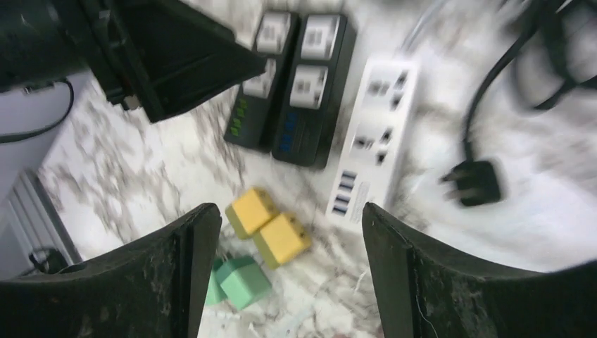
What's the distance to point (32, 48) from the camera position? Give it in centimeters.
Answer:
15.5
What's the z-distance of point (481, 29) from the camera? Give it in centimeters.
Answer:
26.5
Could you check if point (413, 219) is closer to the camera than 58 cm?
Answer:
yes
